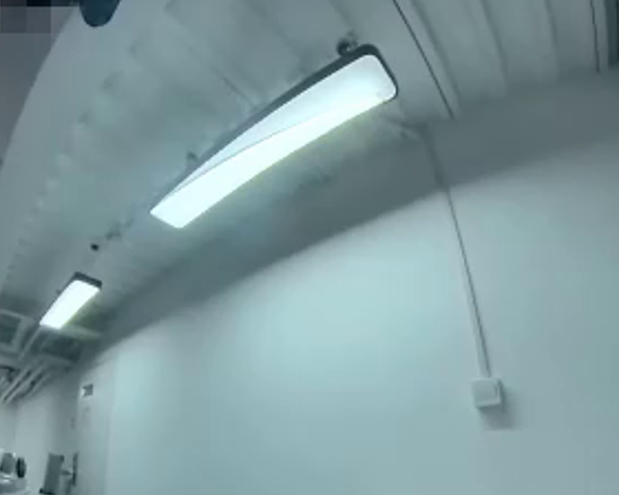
**Question:** Which is nearer to the camera, would you say: pixel [553, 480] or pixel [169, 127]?
**Answer:** Pixel [553, 480]

**Question:** Let me check the distance from pixel [169, 127] to pixel [248, 401].
**Answer:** About 1.39 m

**Question:** Under 0.8 m from the camera, pixel [248, 401]?
**Answer:** No

**Question:** How far back from the lens is pixel [91, 427]?
**Answer:** About 2.63 m

**Question:** In terms of depth, which comes first from the camera: pixel [34, 378] or pixel [177, 219]?
**Answer:** Pixel [177, 219]

